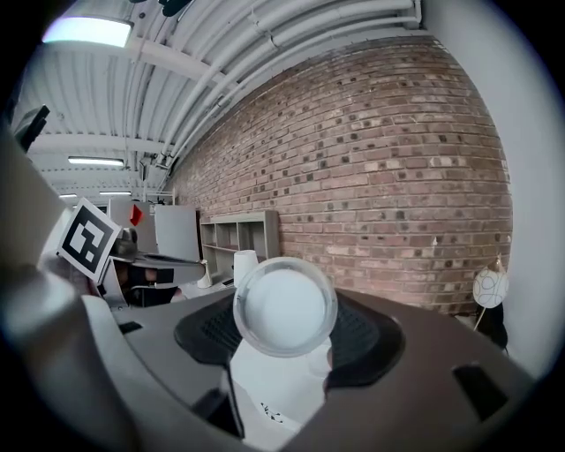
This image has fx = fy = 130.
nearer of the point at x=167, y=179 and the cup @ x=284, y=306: cup @ x=284, y=306
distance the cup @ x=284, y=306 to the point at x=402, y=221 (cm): 65.3
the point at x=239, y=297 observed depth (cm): 7.4
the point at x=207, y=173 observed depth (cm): 132.7
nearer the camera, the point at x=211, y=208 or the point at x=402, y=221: point at x=402, y=221
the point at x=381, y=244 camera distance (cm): 53.8
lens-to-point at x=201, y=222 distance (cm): 112.2
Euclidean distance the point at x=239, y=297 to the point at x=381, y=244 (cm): 65.5
